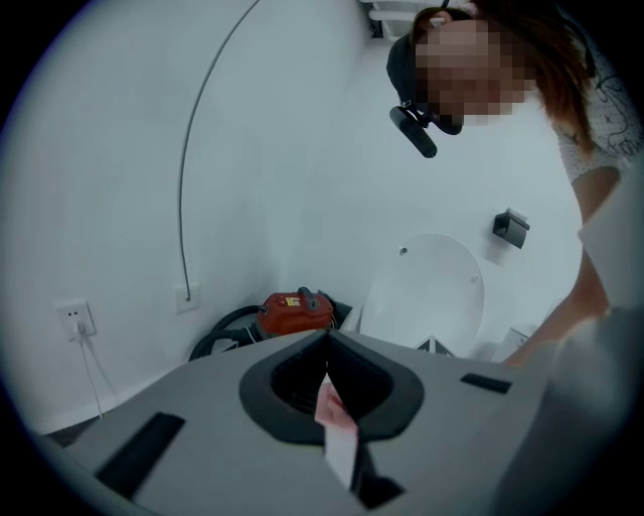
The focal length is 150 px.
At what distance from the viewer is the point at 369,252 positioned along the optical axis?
30.40 inches

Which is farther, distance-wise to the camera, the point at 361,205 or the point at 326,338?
the point at 361,205

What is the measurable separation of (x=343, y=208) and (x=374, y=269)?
374mm

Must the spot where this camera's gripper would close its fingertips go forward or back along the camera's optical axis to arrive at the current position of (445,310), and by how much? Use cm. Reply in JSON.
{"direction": "forward", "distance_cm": 26.3}

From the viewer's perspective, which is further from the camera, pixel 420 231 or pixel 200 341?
pixel 420 231

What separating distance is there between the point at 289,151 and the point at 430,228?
0.788m

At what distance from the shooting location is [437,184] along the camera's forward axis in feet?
2.079

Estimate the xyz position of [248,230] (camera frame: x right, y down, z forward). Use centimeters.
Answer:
(-30.9, -10.9, 57.2)

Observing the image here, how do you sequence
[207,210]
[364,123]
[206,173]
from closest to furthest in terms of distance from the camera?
[206,173]
[207,210]
[364,123]

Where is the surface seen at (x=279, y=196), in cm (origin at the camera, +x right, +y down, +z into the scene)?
(-22.0, -29.7, 69.1)

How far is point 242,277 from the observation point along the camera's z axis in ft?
2.002

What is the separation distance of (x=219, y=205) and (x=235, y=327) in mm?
508

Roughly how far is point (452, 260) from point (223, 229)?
2.450ft

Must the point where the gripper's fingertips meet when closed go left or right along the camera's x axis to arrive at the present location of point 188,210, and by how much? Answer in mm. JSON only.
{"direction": "left", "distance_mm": 386}

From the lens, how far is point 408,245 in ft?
1.378

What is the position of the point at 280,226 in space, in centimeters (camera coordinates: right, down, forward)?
(-23.3, -16.3, 77.3)

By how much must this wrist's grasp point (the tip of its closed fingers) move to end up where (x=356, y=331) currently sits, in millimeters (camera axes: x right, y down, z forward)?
(85, 160, 299)

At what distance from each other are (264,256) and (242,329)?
34.8cm

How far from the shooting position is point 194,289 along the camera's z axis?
1.321 ft

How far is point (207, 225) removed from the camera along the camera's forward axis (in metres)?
0.402

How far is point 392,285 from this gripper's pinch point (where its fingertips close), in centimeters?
36.2

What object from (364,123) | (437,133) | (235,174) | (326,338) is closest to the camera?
(326,338)

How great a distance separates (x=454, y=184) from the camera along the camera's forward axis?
0.600 metres

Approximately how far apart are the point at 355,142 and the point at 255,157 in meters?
0.615

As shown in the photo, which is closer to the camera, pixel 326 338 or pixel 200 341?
pixel 326 338

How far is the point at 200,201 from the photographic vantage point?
35.7 cm

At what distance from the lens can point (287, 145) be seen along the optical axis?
2.000 feet
